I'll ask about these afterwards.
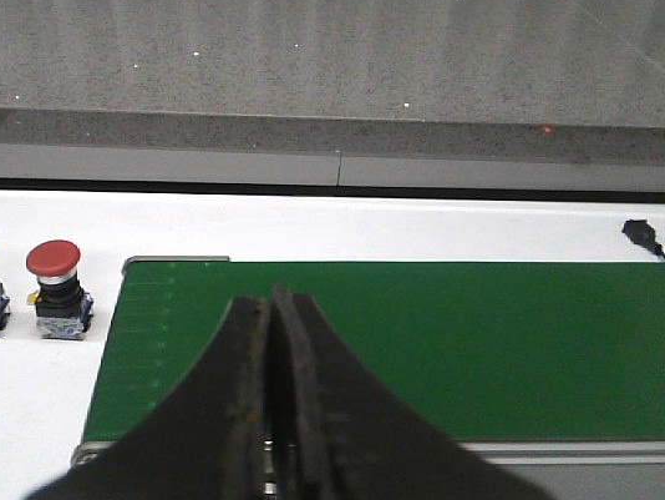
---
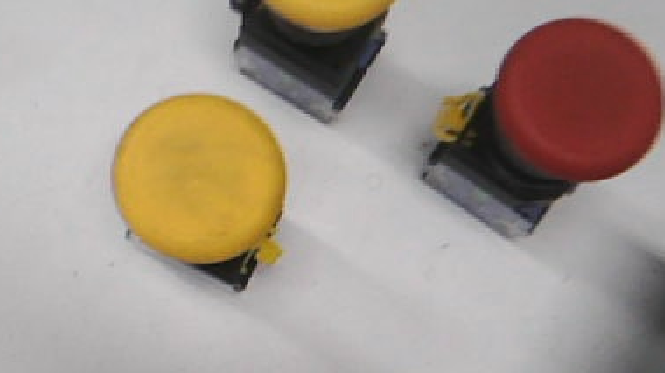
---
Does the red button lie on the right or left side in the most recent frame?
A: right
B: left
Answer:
A
